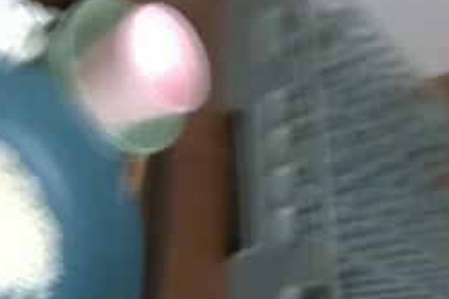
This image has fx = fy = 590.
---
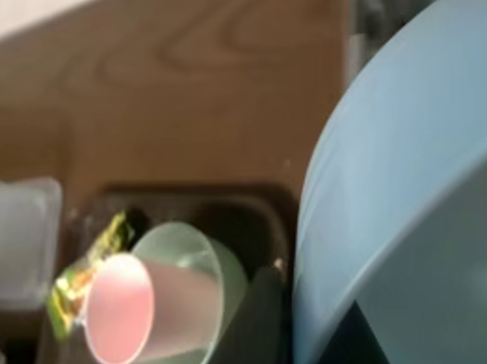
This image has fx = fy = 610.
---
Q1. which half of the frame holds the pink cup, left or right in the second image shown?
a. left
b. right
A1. a

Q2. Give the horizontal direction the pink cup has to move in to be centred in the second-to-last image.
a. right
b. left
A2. a

